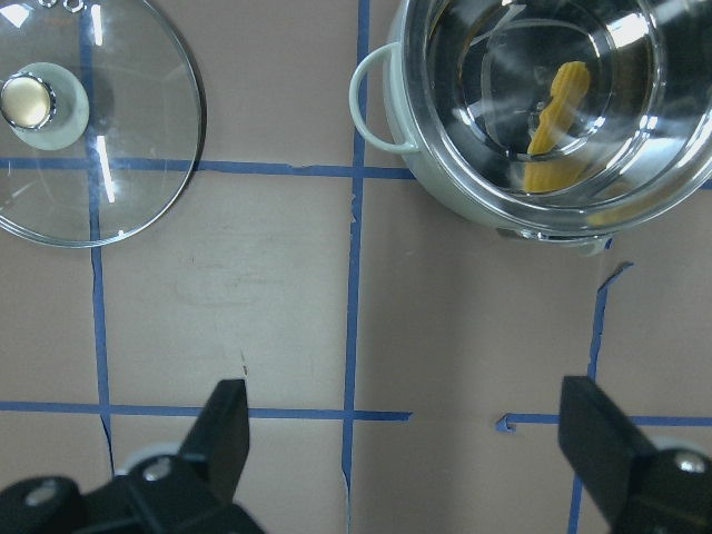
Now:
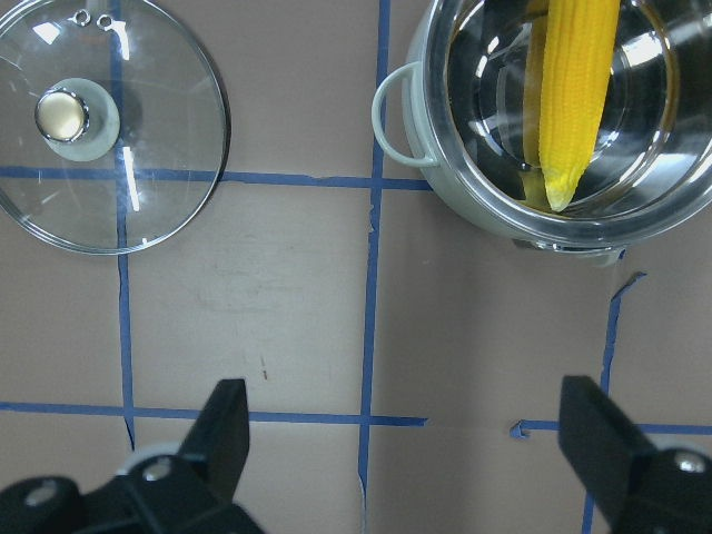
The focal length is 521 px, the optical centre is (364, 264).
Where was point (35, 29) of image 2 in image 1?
[1, 11]
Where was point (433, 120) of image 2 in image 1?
[412, 103]
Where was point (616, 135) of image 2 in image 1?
[603, 120]
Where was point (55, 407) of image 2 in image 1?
[28, 406]
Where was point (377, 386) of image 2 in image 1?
[361, 380]
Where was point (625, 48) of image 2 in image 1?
[611, 29]
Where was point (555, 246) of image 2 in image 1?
[540, 235]
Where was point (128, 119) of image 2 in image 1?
[99, 106]
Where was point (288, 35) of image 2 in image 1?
[265, 18]
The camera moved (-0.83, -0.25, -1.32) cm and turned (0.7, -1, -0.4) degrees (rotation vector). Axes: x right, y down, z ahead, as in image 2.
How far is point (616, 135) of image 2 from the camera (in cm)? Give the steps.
Match in image 1: (603, 120)
Lens distortion: small
Without the rotation = (603, 120) rotated by (-0.7, 1, 0.4) degrees = (614, 127)
Disparity in y = 127 − 135 = -8 px, too small to triangulate
Estimated depth ≈ 43.5 cm
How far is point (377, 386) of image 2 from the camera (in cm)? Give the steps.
Match in image 1: (361, 380)
Lens distortion: small
Without the rotation = (361, 380) rotated by (-0.7, 1, 0.4) degrees = (369, 387)
Disparity in x = 369 − 377 = -8 px, too small to triangulate
Estimated depth ≈ 51.8 cm
